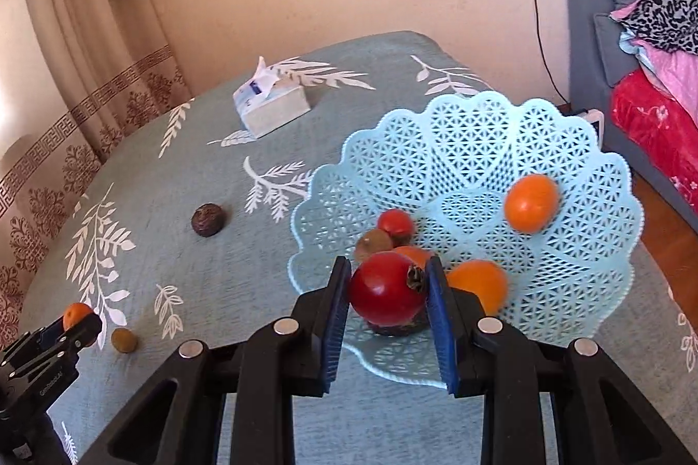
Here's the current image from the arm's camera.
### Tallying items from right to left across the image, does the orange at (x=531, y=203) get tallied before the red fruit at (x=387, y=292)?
yes

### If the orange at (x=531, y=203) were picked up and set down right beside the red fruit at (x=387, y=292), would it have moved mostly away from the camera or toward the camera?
toward the camera

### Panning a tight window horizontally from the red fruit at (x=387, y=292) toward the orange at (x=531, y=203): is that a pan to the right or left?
right

